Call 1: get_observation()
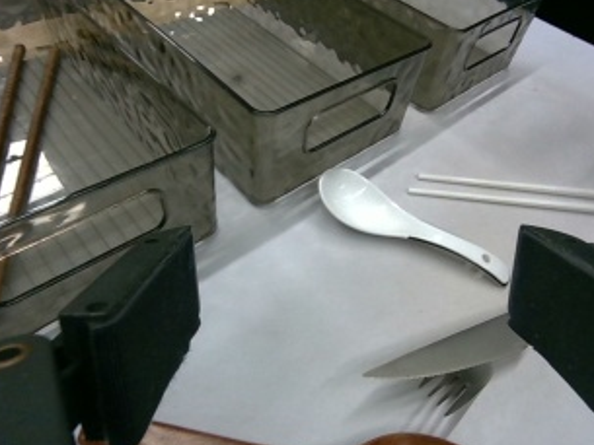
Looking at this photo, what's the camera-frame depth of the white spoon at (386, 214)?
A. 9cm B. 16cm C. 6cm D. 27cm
D.
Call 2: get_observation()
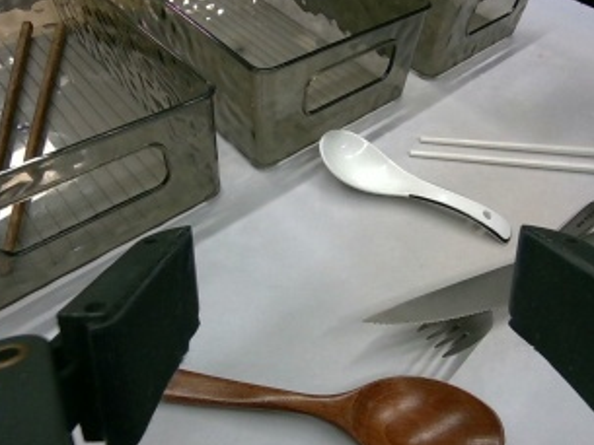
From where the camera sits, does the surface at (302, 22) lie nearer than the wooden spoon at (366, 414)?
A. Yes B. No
B.
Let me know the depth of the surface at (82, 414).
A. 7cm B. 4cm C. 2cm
A.
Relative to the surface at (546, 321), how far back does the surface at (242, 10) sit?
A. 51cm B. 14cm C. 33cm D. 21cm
C.
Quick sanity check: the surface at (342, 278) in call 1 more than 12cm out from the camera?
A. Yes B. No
A.
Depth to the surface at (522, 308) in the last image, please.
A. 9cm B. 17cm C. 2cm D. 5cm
A.
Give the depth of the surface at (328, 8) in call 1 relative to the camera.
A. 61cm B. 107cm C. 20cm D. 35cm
D.
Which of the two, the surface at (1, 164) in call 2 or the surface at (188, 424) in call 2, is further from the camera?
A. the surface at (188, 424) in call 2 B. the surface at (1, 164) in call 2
B.
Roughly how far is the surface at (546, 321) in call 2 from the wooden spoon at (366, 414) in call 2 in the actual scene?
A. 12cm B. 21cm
A.
